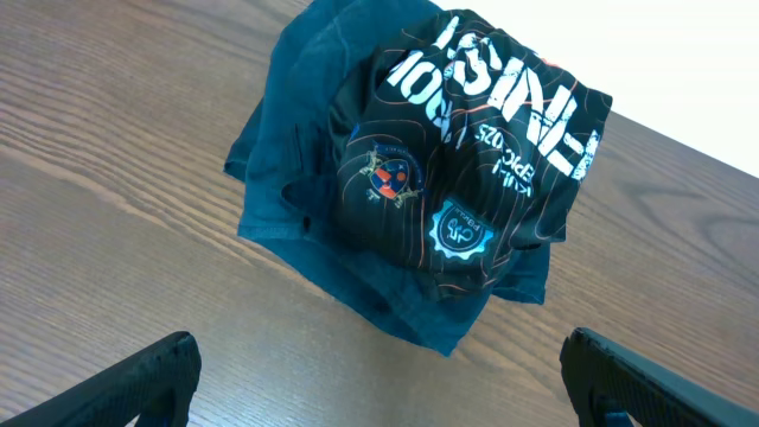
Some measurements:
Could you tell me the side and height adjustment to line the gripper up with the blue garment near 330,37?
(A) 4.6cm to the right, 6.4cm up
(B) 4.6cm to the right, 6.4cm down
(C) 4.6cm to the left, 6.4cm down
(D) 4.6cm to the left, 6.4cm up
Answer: (D) 4.6cm to the left, 6.4cm up
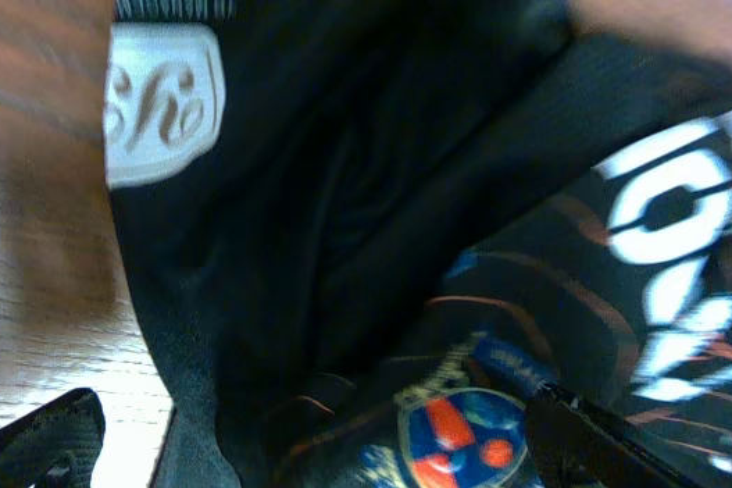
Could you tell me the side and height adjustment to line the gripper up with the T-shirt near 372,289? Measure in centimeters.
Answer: 1.7cm to the right, 0.3cm up
